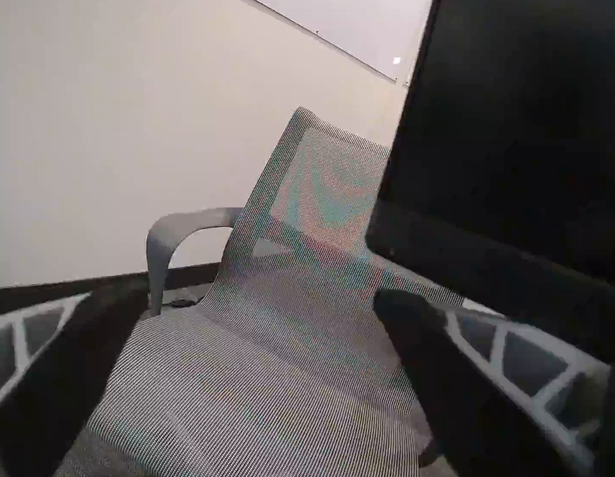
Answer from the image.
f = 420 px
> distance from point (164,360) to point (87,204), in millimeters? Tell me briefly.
Point (164,360) and point (87,204) are 850 millimeters apart.
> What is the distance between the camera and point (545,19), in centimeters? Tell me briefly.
Along the camera's viewing axis, point (545,19) is 9.1 centimeters out.
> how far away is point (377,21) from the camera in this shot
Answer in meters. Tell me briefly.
The depth of point (377,21) is 1.978 meters.
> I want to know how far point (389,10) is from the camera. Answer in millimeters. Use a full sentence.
From the viewpoint of this photo, point (389,10) is 2004 millimeters away.
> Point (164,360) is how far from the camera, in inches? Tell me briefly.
Point (164,360) lies at roughly 26.8 inches from the camera.
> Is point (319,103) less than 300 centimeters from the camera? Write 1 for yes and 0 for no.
1
